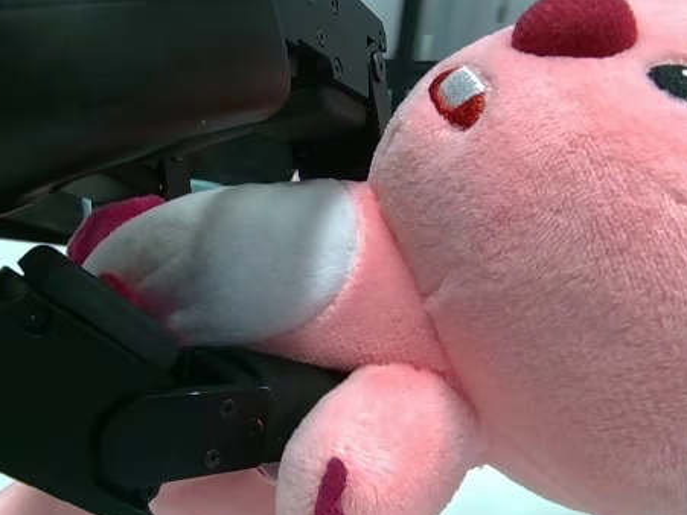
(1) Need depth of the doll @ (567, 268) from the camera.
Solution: 3.2 inches
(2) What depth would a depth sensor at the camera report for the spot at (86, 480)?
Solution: 3.2 inches
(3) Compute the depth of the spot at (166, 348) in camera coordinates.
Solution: 3.6 inches
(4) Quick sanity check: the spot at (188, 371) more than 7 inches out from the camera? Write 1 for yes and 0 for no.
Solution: 0
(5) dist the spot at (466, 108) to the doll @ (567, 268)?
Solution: 1.1 inches
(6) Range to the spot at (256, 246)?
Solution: 3.8 inches
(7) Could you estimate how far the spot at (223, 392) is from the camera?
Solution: 3.5 inches
